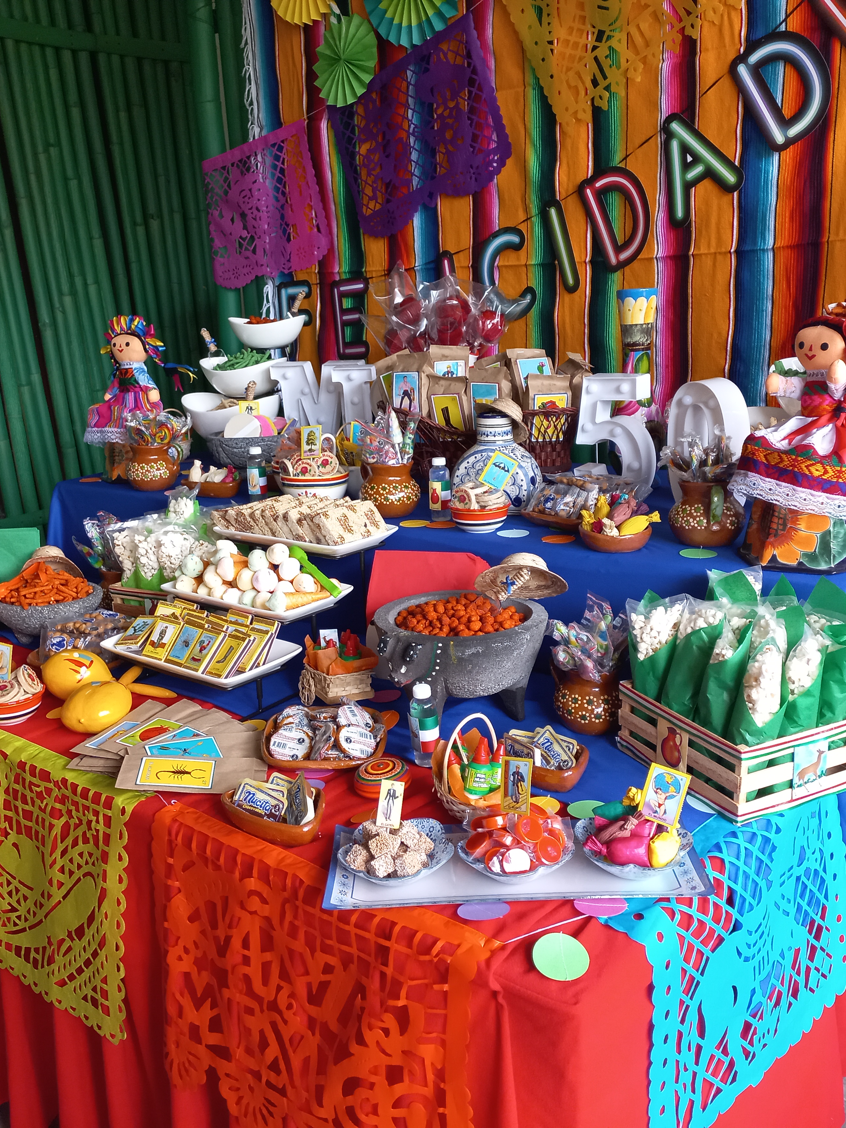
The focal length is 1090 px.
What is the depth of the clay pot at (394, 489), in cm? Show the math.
Edges: (360, 490), (420, 490)
Physical size ~ 11.0 cm
Apparent size = 420 - 360 = 60 px
Distance from the camera = focal length * physical size / apparent size = 1090 * 11.0 / 60 = 199.8 cm
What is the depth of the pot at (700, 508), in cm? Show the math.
Edges: (668, 513), (744, 513)
Physical size ~ 11.9 cm
Apparent size = 744 - 668 = 76 px
Distance from the camera = focal length * physical size / apparent size = 1090 * 11.9 / 76 = 170.7 cm
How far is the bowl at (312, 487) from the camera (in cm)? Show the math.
Edges: (280, 488), (347, 484)
Physical size ~ 14.1 cm
Apparent size = sqrt((347 - 280)**2 + (488 - 484)**2) = 67 px
Distance from the camera = focal length * physical size / apparent size = 1090 * 14.1 / 67 = 229.4 cm
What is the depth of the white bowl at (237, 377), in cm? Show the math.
Edges: (205, 376), (275, 381)
Physical size ~ 18.5 cm
Apparent size = sqrt((275 - 205)**2 + (381 - 376)**2) = 70 px
Distance from the camera = focal length * physical size / apparent size = 1090 * 18.5 / 70 = 288.1 cm
